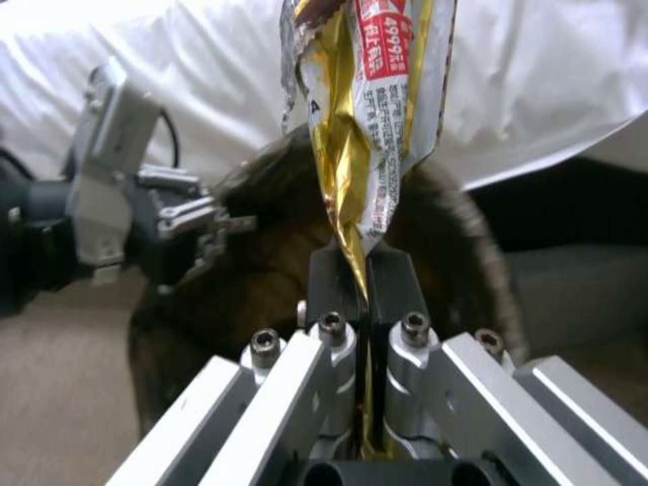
depth reading for point (575, 70) = 32.8 centimeters.
range to point (506, 144) = 38.1 centimeters.
camera distance point (264, 104) minus point (529, 163) = 8.1 centimeters.
